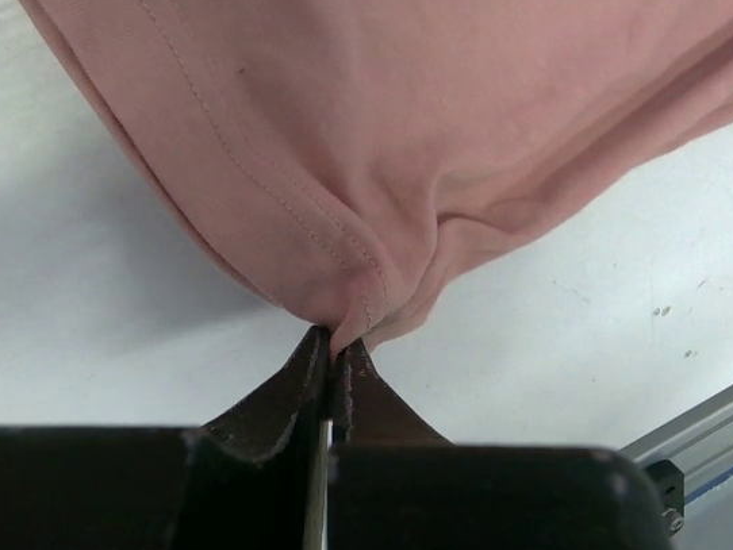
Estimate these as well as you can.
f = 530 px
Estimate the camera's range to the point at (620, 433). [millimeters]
271 mm.
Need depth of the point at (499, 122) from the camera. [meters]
0.158 m.
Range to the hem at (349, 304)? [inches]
5.8 in.
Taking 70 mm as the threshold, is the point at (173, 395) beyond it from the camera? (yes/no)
Yes.
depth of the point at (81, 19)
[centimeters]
11.5 cm.
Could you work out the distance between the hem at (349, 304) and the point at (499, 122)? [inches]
2.8 in.
